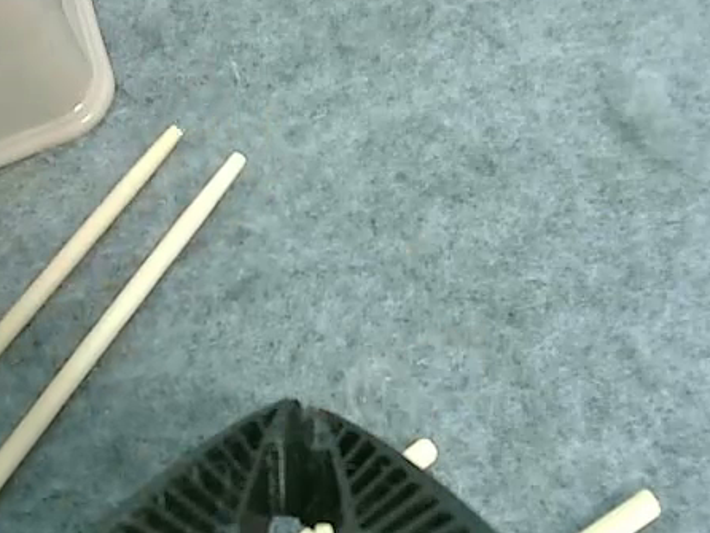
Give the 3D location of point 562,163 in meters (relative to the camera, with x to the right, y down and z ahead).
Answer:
(0.056, -0.028, 0.194)

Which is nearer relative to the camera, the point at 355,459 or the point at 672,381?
the point at 355,459

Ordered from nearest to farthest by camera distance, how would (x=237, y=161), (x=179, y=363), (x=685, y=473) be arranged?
(x=685, y=473), (x=179, y=363), (x=237, y=161)

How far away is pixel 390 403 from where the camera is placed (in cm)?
17.0

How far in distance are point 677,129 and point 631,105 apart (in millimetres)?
14

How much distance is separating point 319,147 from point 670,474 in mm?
122

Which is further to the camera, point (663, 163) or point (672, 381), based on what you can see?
point (663, 163)

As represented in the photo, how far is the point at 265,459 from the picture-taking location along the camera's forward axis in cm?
10.6

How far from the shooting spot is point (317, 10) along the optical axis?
0.229 m

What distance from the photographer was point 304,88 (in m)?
0.215

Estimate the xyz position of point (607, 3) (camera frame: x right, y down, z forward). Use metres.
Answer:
(0.075, -0.078, 0.216)

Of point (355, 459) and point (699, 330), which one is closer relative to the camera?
point (355, 459)

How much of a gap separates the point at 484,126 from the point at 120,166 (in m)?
0.106

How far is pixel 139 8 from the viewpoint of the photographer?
0.783 feet

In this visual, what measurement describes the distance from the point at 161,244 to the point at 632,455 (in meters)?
0.127

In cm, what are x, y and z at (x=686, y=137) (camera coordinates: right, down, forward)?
(8.8, -3.4, 19.3)

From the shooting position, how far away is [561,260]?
7.13 inches

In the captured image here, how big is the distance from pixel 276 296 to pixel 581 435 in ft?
0.267

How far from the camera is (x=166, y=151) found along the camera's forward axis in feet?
0.686

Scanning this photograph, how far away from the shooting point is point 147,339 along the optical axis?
0.604 ft

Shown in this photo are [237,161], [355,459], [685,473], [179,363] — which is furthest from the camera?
[237,161]

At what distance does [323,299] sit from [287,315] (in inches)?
0.40

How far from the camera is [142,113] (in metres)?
0.218
